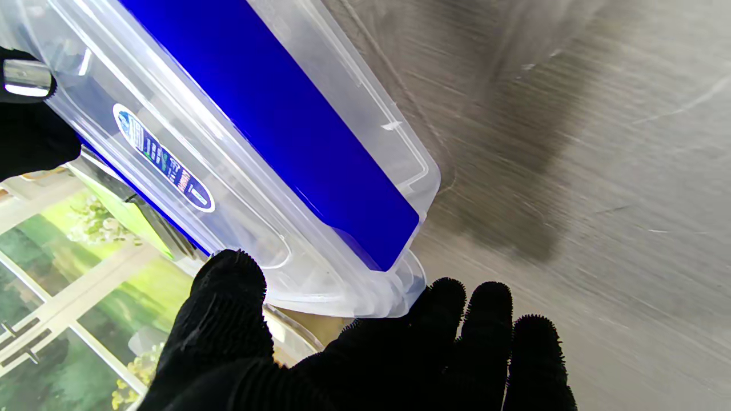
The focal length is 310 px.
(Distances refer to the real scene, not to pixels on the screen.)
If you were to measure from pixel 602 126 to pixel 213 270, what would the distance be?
0.436 ft

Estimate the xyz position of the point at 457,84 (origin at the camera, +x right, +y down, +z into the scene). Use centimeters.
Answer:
(3.7, -5.0, 11.7)

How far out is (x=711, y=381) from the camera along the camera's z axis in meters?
0.147

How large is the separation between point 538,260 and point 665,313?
5.5 centimetres

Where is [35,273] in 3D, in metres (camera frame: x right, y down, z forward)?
(-0.612, 0.104, 0.583)

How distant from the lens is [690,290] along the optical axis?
0.401ft

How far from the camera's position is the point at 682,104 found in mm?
86

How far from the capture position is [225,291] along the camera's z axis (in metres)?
0.086

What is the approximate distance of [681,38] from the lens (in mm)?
77

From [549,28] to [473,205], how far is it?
0.263 ft

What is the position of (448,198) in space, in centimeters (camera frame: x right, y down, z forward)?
(4.7, -1.0, 16.0)

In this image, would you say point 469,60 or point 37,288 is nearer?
point 469,60

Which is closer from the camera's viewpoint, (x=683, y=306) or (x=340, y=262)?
(x=340, y=262)

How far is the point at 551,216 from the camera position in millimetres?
134

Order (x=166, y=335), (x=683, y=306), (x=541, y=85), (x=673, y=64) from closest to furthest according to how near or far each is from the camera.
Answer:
(x=673, y=64), (x=541, y=85), (x=683, y=306), (x=166, y=335)

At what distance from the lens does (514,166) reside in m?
0.127

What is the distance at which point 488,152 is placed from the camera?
0.130 m

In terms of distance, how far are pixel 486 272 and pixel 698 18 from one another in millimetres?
137

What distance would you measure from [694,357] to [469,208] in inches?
4.94

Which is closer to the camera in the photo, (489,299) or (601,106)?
(601,106)

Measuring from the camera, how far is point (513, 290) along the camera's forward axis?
0.182 meters

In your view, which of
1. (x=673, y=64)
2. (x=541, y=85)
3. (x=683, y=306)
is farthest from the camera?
(x=683, y=306)

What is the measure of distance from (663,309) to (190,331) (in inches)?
7.32
